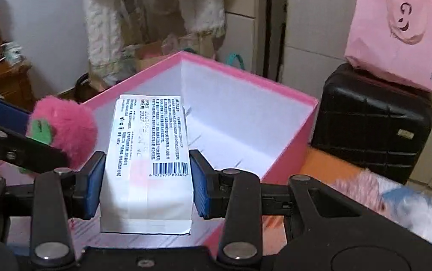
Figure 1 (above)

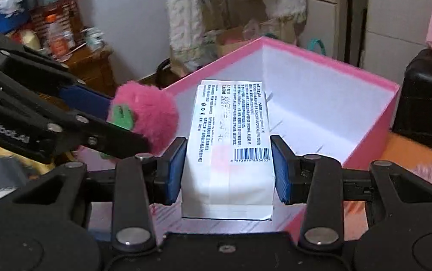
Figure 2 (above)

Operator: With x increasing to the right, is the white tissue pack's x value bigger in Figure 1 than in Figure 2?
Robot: No.
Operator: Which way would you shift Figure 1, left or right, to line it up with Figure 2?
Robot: Right.
